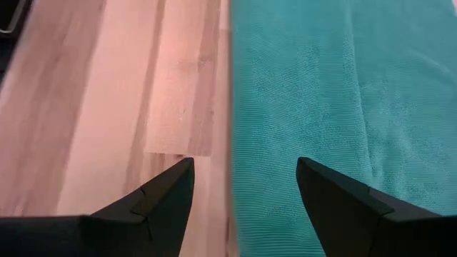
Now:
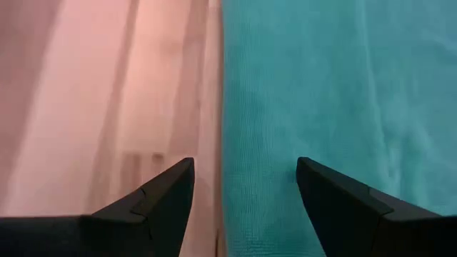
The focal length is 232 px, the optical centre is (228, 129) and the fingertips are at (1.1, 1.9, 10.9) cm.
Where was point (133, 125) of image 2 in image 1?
[158, 131]
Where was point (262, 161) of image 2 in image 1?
[266, 161]
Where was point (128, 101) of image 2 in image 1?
[154, 111]
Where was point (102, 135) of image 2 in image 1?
[134, 139]
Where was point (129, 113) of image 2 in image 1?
[155, 121]
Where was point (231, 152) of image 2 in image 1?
[240, 153]
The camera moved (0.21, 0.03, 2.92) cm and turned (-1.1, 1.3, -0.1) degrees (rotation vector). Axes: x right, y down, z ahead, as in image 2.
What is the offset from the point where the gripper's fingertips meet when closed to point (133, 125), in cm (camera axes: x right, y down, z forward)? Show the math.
In image 1: (158, 131)
Lens distortion: small
Corrected for the turn = (158, 131) rotated by (1.1, -1.3, 0.1) degrees = (152, 126)
Shift in x = 152 - 133 = 19 px
Pixels from centre = 152 - 228 = -76 px
Depth = (focal length * move right - pixels from centre * move ahead) / shift = (232 * 0.21 - (-76) * 2.92) / 19 = (48.72 - (-221.92)) / 19 = 270.64 / 19 = 14.2 cm
Right of the camera = (x - centre x) * depth / focal length = (133 - 228) * 14.2 / 232 = -5.8 cm
Down from the camera = (y - centre y) * depth / focal length = (125 - 129) * 14.2 / 232 = -0.2 cm
From the fingertips = (right, down, depth) - fingertips = (-5.8, -0.2, 14.2) - (1.1, 1.9, 10.9) = (-6.9, -2.1, 3.3) cm
Between the fingers? no
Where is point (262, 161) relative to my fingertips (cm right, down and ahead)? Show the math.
In image 1: (266, 161)
Lens distortion: small
Corrected for the turn = (266, 161) rotated by (1.1, -1.3, 0.1) degrees = (260, 156)
Shift in y = 156 - 161 = -5 px, too small to triangulate
Depth by eye: about 13.3 cm
Right of the camera = (x - centre x) * depth / focal length = (262 - 228) * 13.3 / 232 = 1.9 cm
Down from the camera = (y - centre y) * depth / focal length = (161 - 129) * 13.3 / 232 = 1.8 cm
From the fingertips = (right, down, depth) - fingertips = (1.9, 1.8, 13.3) - (1.1, 1.9, 10.9) = (0.8, -0.1, 2.4) cm
Between the fingers? no
